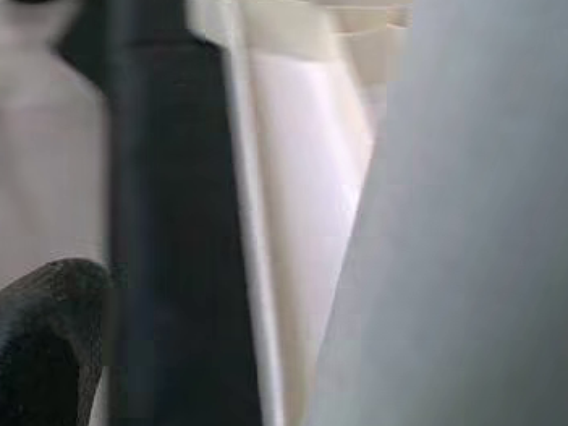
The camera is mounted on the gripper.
Hey, which is nearer the camera, the leg seen at <551, 227> or the spot at pixel <194, 224>?
the leg seen at <551, 227>

Hey, which is nearer the camera, the spot at pixel <130, 365> or the spot at pixel <123, 97>?
the spot at pixel <130, 365>

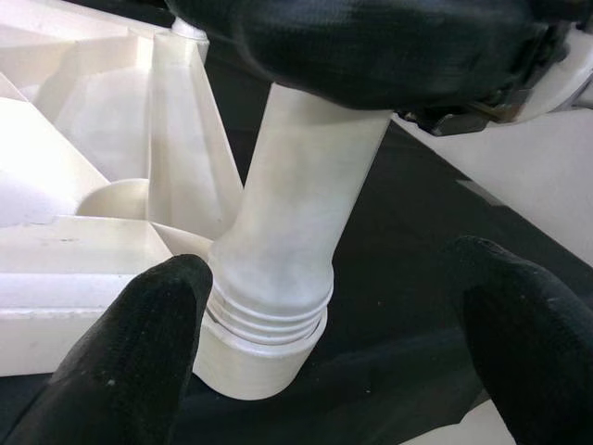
Hey, which is nearer the camera, the spot at pixel <272, 140> or the round socket seen at <263, 357>?
the spot at pixel <272, 140>

Hey, which is nearer the camera, the spot at pixel <261, 263> or the spot at pixel <536, 423>?
the spot at pixel <536, 423>

